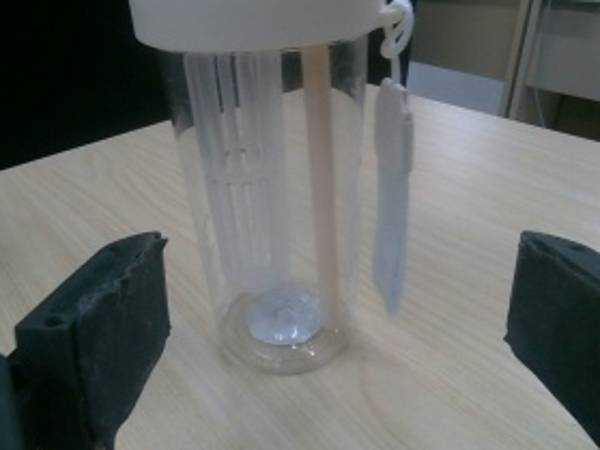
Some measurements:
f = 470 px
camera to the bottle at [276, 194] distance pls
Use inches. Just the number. 6.7
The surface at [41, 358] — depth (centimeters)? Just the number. 6.2
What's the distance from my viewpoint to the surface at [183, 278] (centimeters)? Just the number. 28.0
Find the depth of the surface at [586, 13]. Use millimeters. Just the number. 1393
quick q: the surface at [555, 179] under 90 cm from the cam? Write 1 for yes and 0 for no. 1
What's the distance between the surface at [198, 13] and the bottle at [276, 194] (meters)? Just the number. 0.065
